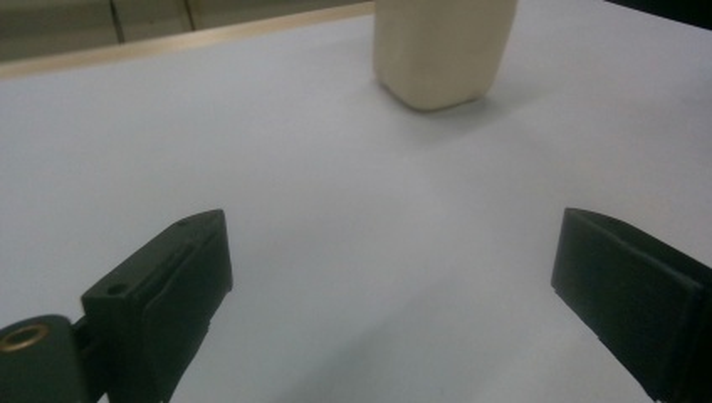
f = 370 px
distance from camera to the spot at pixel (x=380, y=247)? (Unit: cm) 18.7 cm
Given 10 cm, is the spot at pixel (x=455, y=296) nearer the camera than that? no
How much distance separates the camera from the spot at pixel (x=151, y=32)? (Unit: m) 1.294 m
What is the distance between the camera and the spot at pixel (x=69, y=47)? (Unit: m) 1.181 m
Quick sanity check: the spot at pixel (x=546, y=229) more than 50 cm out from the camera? no
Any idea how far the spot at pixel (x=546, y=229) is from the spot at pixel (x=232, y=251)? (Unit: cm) 16.8 cm
